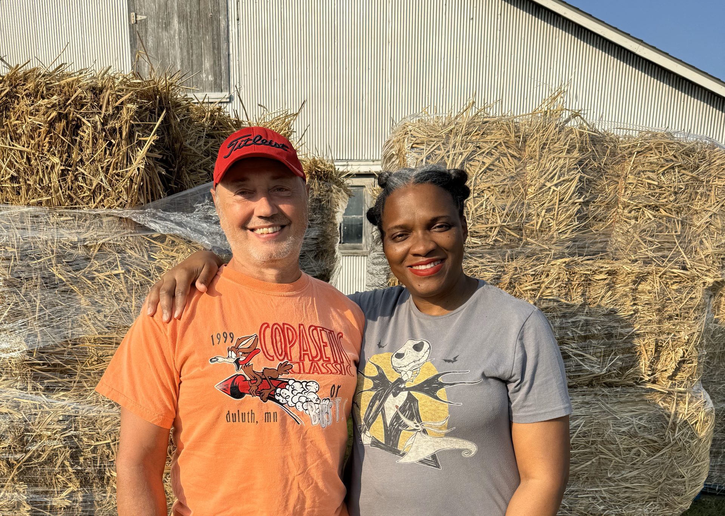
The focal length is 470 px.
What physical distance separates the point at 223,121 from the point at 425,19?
23.5 feet

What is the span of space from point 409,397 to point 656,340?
1.95 meters

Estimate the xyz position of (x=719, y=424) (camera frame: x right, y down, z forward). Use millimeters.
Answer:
(2922, 1366, 3889)

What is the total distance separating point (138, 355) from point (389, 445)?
3.00 ft

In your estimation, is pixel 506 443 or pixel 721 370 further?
pixel 721 370

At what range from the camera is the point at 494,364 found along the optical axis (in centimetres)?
161

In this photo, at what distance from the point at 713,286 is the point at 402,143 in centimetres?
218

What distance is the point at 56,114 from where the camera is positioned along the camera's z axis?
2180mm

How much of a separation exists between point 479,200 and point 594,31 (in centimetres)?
806

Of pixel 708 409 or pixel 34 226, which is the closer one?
pixel 34 226

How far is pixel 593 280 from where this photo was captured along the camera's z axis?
2.80 meters

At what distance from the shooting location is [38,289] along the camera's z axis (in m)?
2.21

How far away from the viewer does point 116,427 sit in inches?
90.9

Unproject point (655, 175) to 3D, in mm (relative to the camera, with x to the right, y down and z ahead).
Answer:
(1740, -490, 2816)

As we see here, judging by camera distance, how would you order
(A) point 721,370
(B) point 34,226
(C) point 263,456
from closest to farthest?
1. (C) point 263,456
2. (B) point 34,226
3. (A) point 721,370

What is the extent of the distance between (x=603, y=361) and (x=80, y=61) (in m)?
11.2

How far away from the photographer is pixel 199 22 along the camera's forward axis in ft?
31.4

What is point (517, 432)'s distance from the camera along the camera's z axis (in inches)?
63.4

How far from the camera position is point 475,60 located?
8.98 metres

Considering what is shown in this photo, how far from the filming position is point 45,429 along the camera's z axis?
2248 mm

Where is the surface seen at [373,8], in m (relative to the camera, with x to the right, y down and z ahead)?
(0.21, -4.78, 9.10)

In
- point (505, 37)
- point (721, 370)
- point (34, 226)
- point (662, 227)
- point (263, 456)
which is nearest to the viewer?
point (263, 456)

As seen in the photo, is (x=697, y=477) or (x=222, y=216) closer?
(x=222, y=216)
